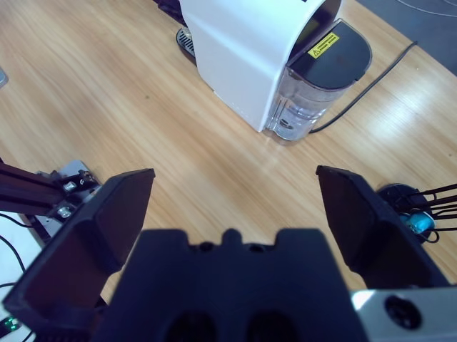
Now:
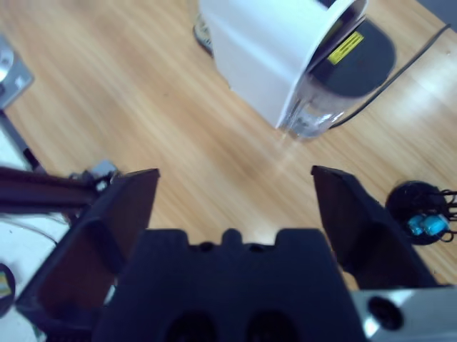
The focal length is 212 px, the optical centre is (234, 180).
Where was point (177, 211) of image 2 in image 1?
[154, 217]
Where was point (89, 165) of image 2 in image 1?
[58, 165]
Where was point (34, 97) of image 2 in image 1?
[6, 98]
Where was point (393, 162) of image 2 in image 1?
[373, 165]
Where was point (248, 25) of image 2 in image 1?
[231, 21]
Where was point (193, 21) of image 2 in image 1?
[176, 30]
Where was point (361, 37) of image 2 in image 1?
[337, 37]
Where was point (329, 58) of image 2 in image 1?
[308, 53]
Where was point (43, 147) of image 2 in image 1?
[9, 148]
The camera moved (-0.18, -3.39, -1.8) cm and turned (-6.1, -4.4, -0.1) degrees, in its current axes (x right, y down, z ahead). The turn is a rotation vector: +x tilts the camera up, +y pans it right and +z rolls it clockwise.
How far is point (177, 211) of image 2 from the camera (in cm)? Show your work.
In image 1: (154, 217)
Lens distortion: small
With the camera's turn undone = (154, 217) rotated by (6.1, 4.4, 0.1) degrees = (173, 193)
Shift in y = 193 - 211 = -18 px
Pixels from centre = 193 - 180 = 13 px
Depth = (focal length * move down - pixels from centre * move ahead) / shift = (212 * (-3.39) - 13 * (-1.8)) / (-18) = (-718.68 - (-23.4)) / (-18) = -695.28 / (-18) = 38.6 cm
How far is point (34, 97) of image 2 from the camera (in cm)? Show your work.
In image 1: (6, 98)
Lens distortion: too large to triangulate
Estimated depth ~ 43.8 cm
